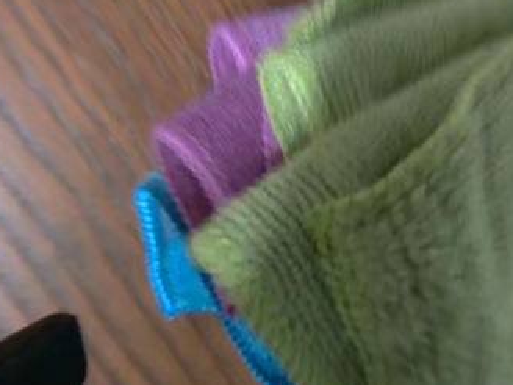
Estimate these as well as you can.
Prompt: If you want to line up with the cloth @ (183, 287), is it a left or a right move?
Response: left

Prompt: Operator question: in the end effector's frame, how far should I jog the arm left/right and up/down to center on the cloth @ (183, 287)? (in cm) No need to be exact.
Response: left by 4 and down by 4

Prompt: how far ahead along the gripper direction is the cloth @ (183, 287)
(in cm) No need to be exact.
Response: 7

